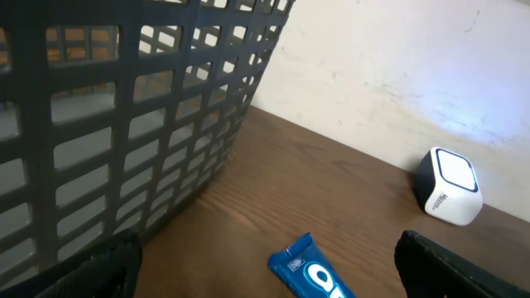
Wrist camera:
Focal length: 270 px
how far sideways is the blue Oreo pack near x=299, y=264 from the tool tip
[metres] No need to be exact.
Right by 0.03 metres.

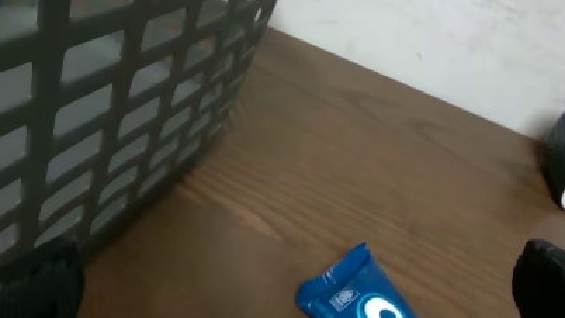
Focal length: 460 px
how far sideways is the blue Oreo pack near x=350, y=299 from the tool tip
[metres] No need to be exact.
Right by 0.03 metres.

